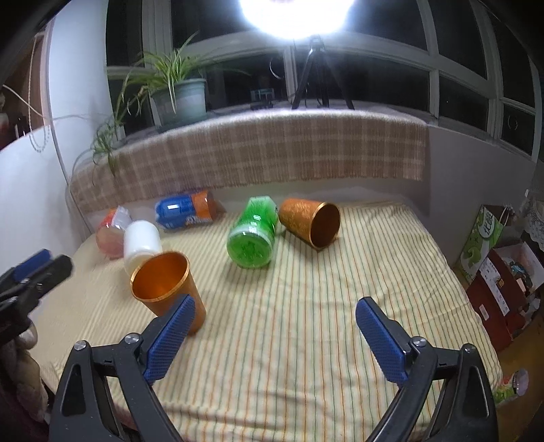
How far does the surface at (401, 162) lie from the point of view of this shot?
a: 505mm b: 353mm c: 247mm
b

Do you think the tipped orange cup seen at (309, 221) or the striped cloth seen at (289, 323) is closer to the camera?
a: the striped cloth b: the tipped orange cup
a

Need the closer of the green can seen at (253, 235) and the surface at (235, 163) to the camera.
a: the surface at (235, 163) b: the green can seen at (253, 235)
b

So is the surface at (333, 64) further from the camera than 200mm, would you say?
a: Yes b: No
a

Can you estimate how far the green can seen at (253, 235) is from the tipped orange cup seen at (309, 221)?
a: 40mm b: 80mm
b

